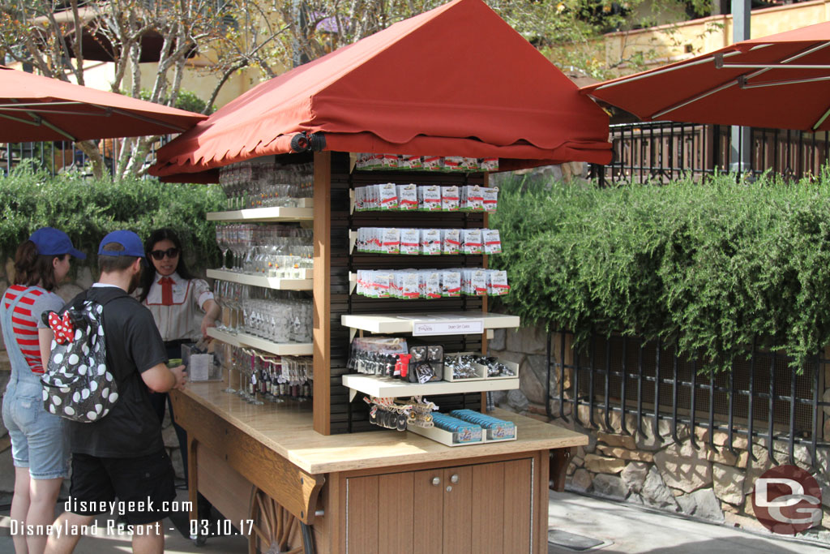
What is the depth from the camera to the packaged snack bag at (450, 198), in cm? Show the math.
Edge pixels: (450, 186), (450, 211)
Real size across the view: about 11.9 cm
Apparent size = 211 - 186 = 25 px
Focal length: about 810 px
Distance from the camera = focal length * real size / apparent size = 810 * 11.9 / 25 = 385.6 cm
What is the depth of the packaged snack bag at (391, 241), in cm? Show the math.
Edge pixels: (389, 228), (389, 254)
Real size across the view: about 11.9 cm
Apparent size = 254 - 228 = 26 px
Distance from the camera = focal length * real size / apparent size = 810 * 11.9 / 26 = 370.7 cm
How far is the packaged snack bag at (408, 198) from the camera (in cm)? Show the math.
Edge pixels: (407, 184), (407, 210)
Real size across the view: about 11.9 cm
Apparent size = 210 - 184 = 26 px
Distance from the camera = focal length * real size / apparent size = 810 * 11.9 / 26 = 370.7 cm
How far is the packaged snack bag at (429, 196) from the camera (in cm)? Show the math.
Edge pixels: (429, 185), (429, 210)
Real size across the view: about 11.9 cm
Apparent size = 210 - 185 = 25 px
Distance from the camera = focal length * real size / apparent size = 810 * 11.9 / 25 = 385.6 cm
